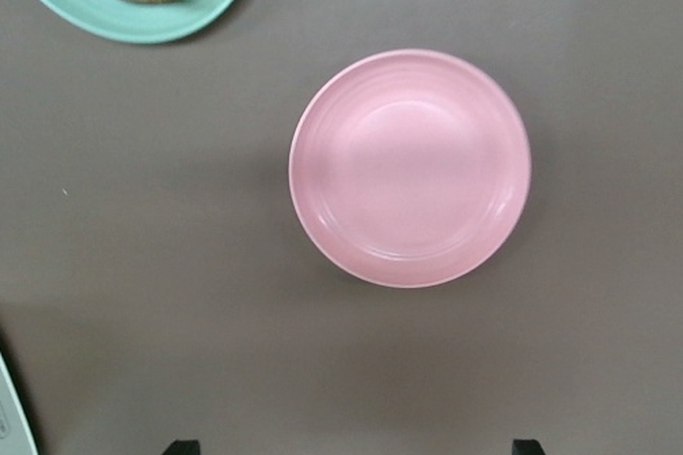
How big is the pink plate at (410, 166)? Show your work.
True span ≈ 20.0 cm
Edge pixels: (289, 186), (530, 151)
Apparent span = √((530 − 289)² + (186 − 151)²) = 244 px
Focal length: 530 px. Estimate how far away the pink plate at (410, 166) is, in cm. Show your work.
Distance from the camera = focal length × true span / apparent span = 530 × 20.0 / 244 = 43.4 cm
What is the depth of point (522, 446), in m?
0.142
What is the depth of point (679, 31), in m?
0.418
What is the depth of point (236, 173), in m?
0.455
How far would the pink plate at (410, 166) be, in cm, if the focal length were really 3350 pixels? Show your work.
Distance from the camera = focal length × true span / apparent span = 3350 × 20.0 / 244 = 274.6 cm
